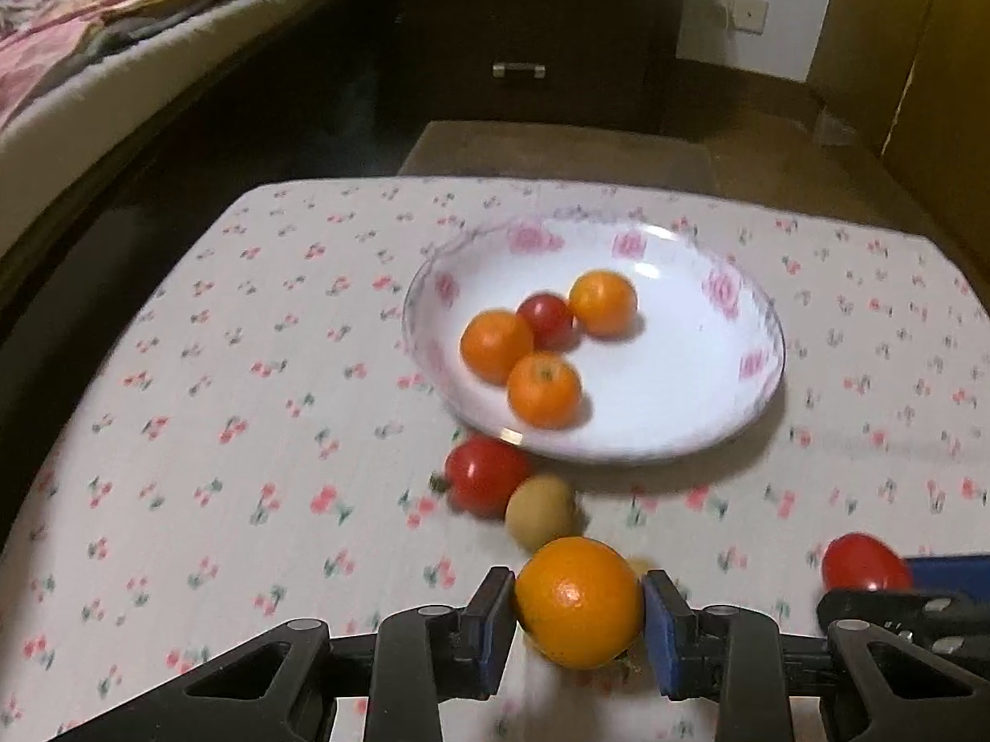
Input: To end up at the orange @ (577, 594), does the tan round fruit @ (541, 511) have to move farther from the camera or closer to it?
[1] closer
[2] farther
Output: 1
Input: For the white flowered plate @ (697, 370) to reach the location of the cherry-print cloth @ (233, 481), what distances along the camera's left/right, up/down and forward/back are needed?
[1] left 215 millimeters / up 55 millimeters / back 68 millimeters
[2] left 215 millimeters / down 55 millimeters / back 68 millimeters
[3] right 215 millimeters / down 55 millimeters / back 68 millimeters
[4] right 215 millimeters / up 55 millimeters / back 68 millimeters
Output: 2
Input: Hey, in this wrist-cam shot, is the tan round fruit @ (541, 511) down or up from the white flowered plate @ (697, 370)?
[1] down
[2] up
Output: 1
